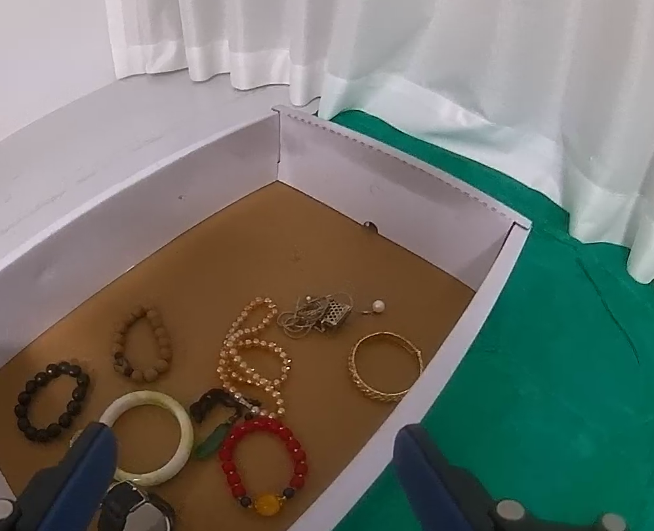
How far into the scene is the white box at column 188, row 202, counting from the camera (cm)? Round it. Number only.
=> 41
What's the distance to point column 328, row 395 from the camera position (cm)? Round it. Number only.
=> 31
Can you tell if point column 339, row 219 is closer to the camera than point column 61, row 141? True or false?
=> True
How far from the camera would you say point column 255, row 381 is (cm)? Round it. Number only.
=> 31
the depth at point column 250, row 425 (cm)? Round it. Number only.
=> 28
